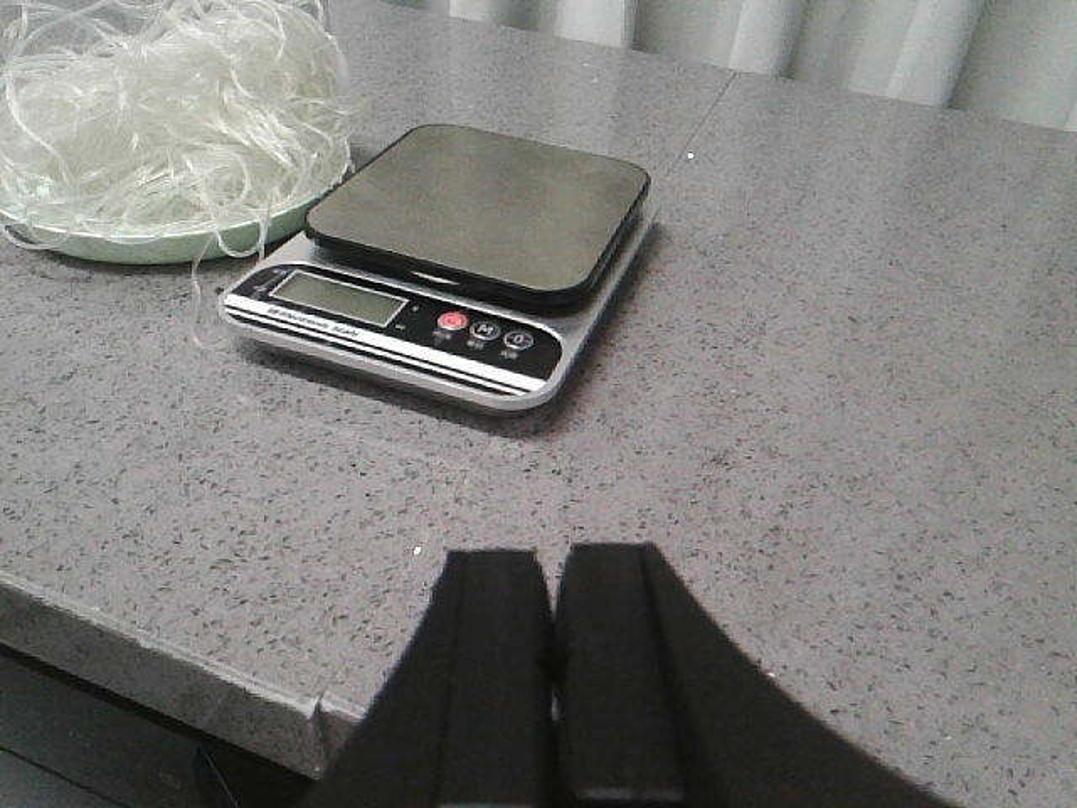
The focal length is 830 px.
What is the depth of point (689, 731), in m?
0.073
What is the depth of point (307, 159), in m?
0.410
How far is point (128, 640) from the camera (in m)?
0.247
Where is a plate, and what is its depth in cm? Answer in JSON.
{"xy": [116, 244], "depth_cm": 38.5}
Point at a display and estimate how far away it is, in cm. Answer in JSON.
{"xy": [345, 300], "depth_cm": 35.1}
